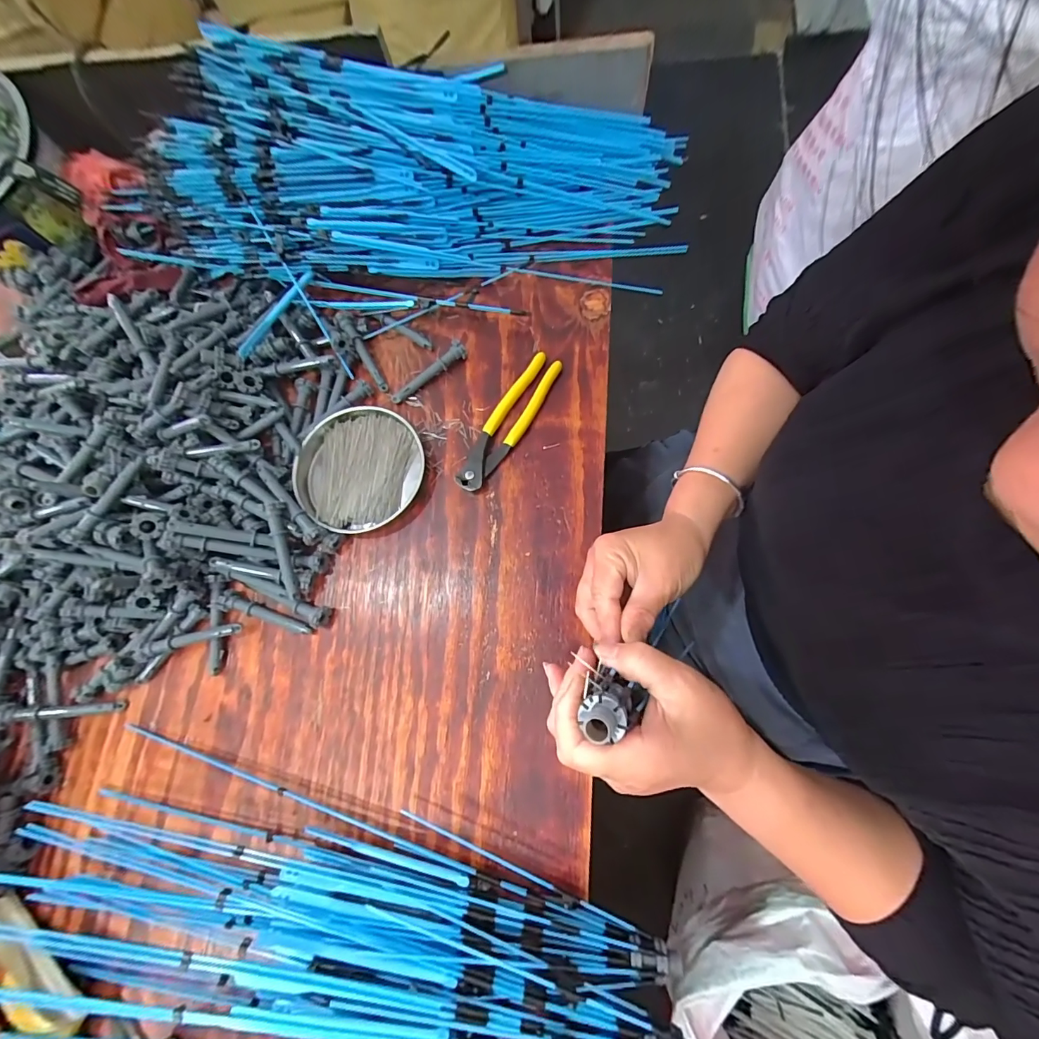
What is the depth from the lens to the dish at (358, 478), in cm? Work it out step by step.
Edge pixels: (292, 469), (425, 469)
Actual size across the line of sight ~ 13.5 cm
Size in pixels = 425 - 292 = 133 px
Focal length ~ 440 px
Depth = focal length * actual size / size in pixels = 440 * 13.5 / 133 = 44.7 cm
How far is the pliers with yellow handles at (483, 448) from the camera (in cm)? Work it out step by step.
Edge pixels: (556, 360), (468, 491)
Actual size across the line of sight ~ 16.3 cm
Size in pixels = sqrt((556 - 468)**2 + (491 - 360)**2) = 158 px
Depth = focal length * actual size / size in pixels = 440 * 16.3 / 158 = 45.4 cm
